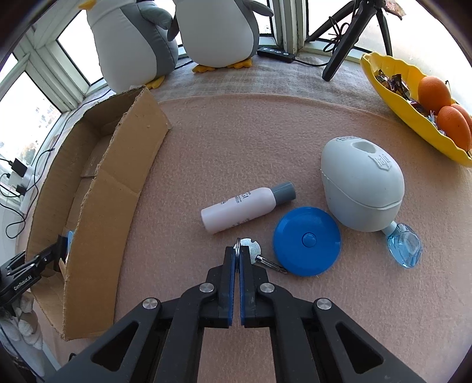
For a two-finger grasp, how wide is the white bottle at pixel (239, 209) in cm? Answer: 2.0
Before I go further, how long is the white bottle at pixel (239, 209) in cm? Answer: 7.0
Along the viewing direction, how far away is the box at pixel (91, 190) in cm? Answer: 10.2
Tell me the distance from the viewpoint to the white bottle at pixel (239, 209). (in cm) Answer: 12.8
